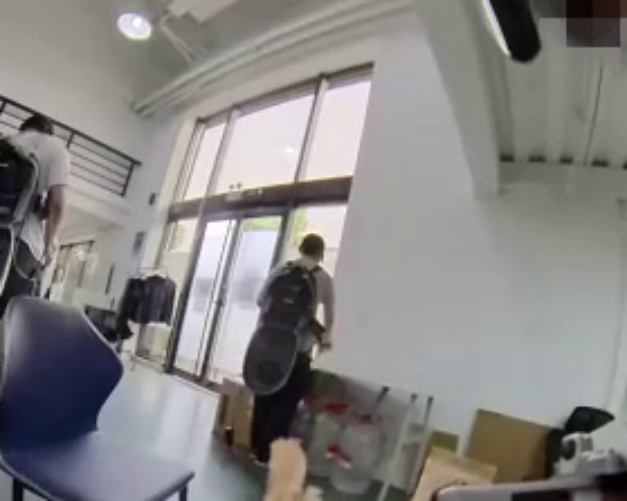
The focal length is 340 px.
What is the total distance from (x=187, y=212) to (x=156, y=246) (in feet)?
2.236

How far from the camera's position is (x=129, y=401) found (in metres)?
2.523

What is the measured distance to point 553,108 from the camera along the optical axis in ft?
6.427

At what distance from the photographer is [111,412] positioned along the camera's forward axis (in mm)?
2115

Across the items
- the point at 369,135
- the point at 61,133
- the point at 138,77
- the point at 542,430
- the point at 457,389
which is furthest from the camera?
the point at 138,77

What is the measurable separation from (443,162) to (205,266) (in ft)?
9.808

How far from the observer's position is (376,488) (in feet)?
5.941

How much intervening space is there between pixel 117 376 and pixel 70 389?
0.189 meters

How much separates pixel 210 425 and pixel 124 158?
4828 millimetres

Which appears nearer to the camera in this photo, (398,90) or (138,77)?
(398,90)

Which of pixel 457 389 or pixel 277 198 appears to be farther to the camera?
pixel 277 198

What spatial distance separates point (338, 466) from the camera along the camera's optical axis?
1.881 meters

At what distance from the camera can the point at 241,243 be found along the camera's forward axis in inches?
163.50

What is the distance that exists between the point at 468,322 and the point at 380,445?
1110mm

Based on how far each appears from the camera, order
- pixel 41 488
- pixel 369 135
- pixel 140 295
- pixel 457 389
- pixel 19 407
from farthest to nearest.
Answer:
pixel 140 295 > pixel 369 135 > pixel 457 389 > pixel 19 407 > pixel 41 488

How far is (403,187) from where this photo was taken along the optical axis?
3.050m

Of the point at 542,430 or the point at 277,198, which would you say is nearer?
the point at 542,430

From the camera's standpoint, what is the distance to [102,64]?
194.32 inches

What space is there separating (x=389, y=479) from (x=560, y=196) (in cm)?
237.5

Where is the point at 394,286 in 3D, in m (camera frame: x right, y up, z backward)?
(0.658, -0.277, -2.757)

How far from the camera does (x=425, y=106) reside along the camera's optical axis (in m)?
3.238

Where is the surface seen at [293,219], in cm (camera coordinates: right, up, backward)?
(-22.0, 35.2, -385.4)

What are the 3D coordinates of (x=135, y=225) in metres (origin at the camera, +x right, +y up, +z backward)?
(-2.705, 0.485, -4.936)
